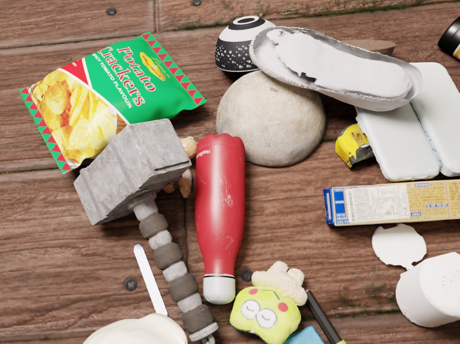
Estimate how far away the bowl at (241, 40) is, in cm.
78.6
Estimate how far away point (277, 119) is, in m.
0.71
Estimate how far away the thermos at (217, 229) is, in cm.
67.5
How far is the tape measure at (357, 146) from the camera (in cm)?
72.8
